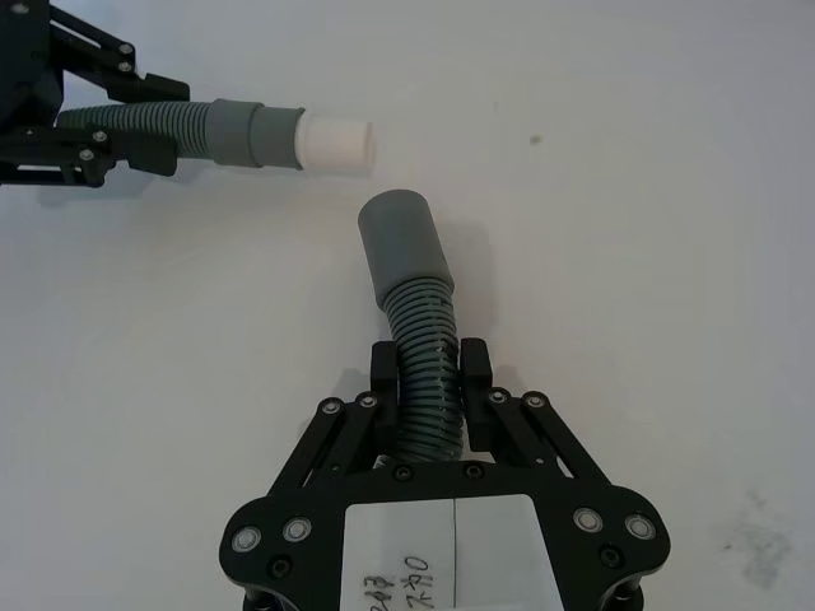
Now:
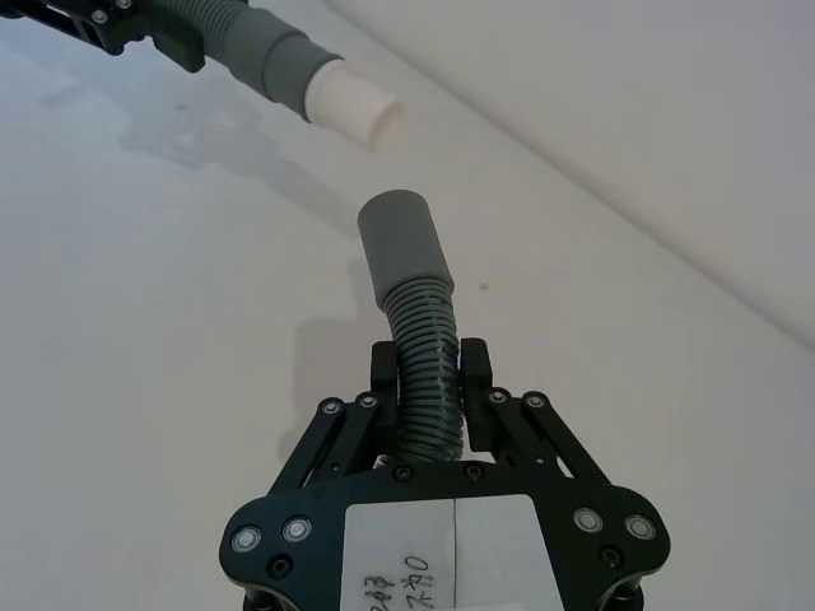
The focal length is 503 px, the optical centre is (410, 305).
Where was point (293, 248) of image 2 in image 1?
[248, 184]
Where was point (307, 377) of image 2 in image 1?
[314, 341]
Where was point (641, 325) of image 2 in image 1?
[746, 113]
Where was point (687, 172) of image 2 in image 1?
out of view
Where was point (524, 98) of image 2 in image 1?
out of view
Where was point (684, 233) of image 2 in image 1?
out of view
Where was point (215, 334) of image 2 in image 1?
[187, 325]
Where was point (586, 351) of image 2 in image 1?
[678, 178]
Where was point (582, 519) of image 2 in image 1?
on the gripper
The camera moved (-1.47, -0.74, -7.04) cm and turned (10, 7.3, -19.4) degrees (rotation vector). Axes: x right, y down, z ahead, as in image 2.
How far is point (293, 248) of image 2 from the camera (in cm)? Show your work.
Same point in image 1: (248, 184)
Lens distortion: small
Without the rotation = (248, 184) rotated by (-10, -7.3, 19.4) degrees = (219, 212)
Disparity in x = 219 - 293 = -74 px
Pixels from centre = 219 - 410 = -191 px
Depth = (focal length × move right - pixels from centre × move ahead) / disparity = (503 × (-1.47) - (-191) × (-7.04)) / (-74) = (-739.41 - 1344.64) / (-74) = -2084.05 / (-74) = 28.2 cm
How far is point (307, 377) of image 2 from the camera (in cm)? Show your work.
Same point in image 1: (314, 341)
Lens distortion: small
Without the rotation = (314, 341) rotated by (-10, -7.3, 19.4) degrees = (221, 385)
Disparity in x = 221 - 307 = -86 px
Pixels from centre = 221 - 410 = -189 px
Depth = (focal length × move right - pixels from centre × move ahead) / disparity = (503 × (-1.47) - (-189) × (-7.04)) / (-86) = (-739.41 - 1330.56) / (-86) = -2069.97 / (-86) = 24.1 cm
